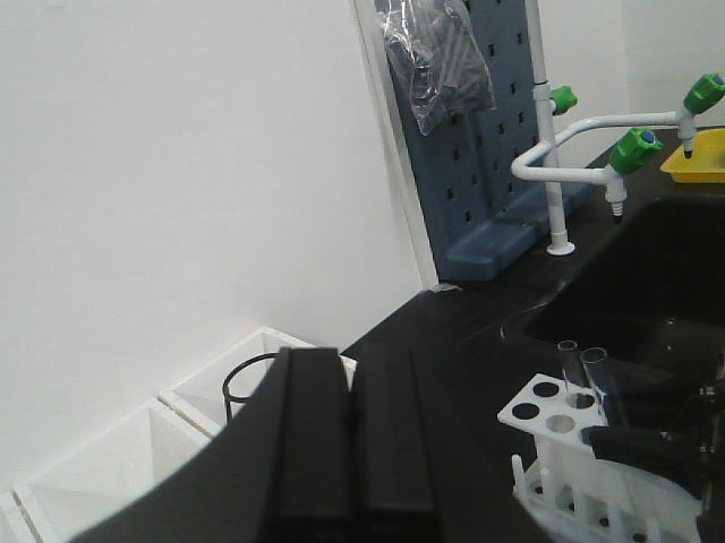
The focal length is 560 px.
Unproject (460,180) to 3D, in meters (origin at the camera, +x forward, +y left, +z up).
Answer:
(0.946, -0.190, 0.114)

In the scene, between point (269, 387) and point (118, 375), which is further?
point (118, 375)

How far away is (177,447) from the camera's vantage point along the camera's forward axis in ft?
1.963

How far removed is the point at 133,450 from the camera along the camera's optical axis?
24.50 inches

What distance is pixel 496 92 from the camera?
98.7 centimetres

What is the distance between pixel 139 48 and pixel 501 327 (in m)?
0.579

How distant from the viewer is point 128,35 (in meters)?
0.589

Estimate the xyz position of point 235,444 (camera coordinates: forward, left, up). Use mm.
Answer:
(86, 17, -30)

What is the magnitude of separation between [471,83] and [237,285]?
459mm

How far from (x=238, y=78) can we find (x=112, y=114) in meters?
0.161

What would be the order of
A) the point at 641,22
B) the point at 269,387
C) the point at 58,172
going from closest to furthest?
the point at 269,387
the point at 58,172
the point at 641,22

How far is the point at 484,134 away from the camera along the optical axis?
976 mm

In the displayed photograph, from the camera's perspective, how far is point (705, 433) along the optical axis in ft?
1.075

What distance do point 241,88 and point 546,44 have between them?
748mm

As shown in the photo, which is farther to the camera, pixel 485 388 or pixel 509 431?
pixel 485 388

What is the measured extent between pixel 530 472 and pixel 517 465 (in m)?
0.049

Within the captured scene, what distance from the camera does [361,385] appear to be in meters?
0.110

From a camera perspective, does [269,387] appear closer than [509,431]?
Yes

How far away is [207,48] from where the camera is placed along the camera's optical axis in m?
0.650

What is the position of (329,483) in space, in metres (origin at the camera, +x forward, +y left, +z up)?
(0.079, 0.003, -0.033)

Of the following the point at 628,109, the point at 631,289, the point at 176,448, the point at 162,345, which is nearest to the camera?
the point at 176,448

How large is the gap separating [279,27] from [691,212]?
30.81 inches

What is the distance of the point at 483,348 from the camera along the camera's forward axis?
75.7 centimetres
